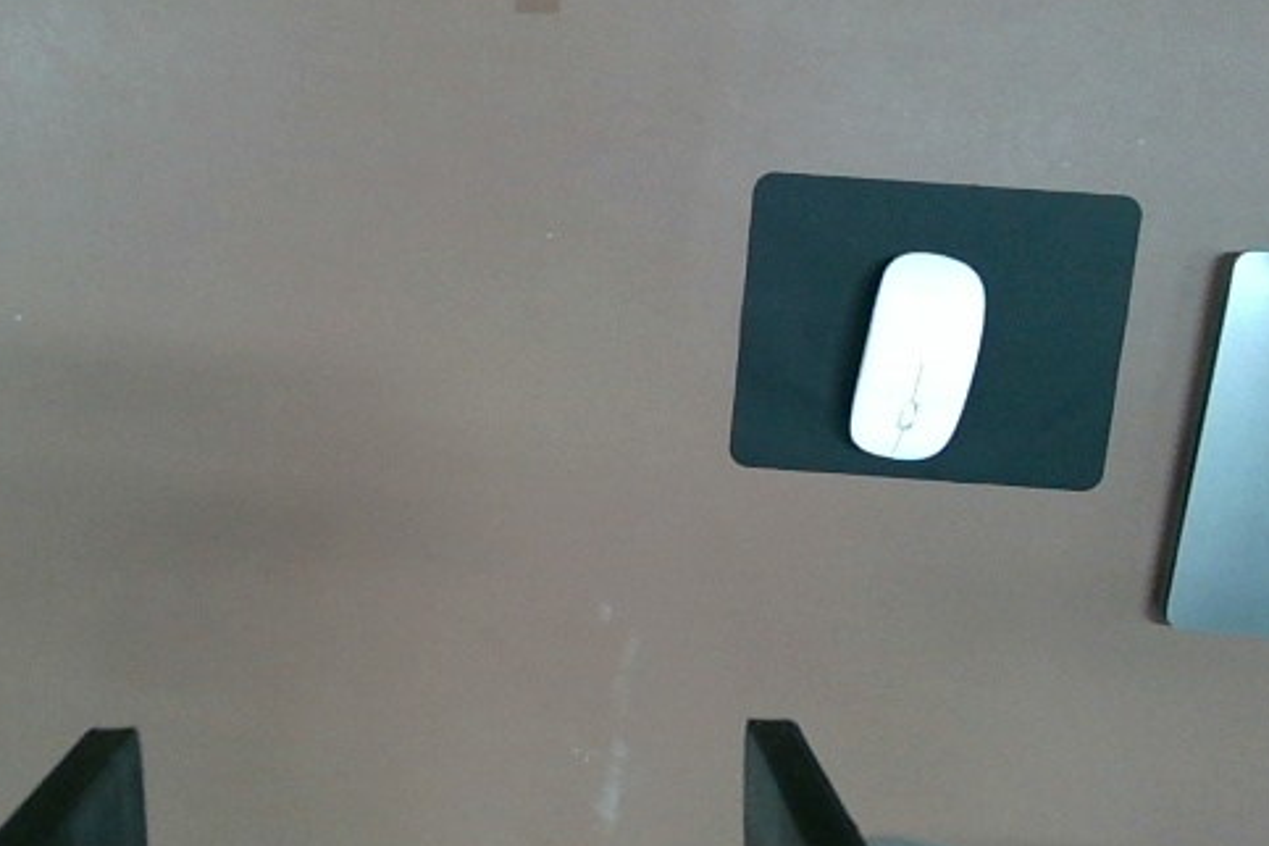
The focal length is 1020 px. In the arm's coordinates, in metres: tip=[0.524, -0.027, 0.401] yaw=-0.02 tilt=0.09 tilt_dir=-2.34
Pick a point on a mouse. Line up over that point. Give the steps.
Mouse: pixel (928, 308)
Going straight down, the gripper lands at: (540, 356)
Error right in the picture ≈ 0.207 m
Error up in the picture ≈ 0.025 m
Picture right, in the arm's axes = (cos(yaw), sin(yaw)) = (cos(-0.02), sin(-0.02)) = (1.000, -0.020)
Picture up, in the arm's axes = (-sin(yaw), cos(yaw)) = (0.020, 1.000)
Move = error right × picture right + error up × picture up = 0.207 × (1.000, -0.020) + 0.025 × (0.020, 1.000) = (0.207, 0.021) m
New position = tip + move = (0.524, -0.027) + (0.207, 0.021) = (0.731, -0.006) m
Length of the move = √(0.207² + 0.021²) = 0.208 m
Already lined up (within 0.02 m)? 0.208 ≥ 0.02, so no
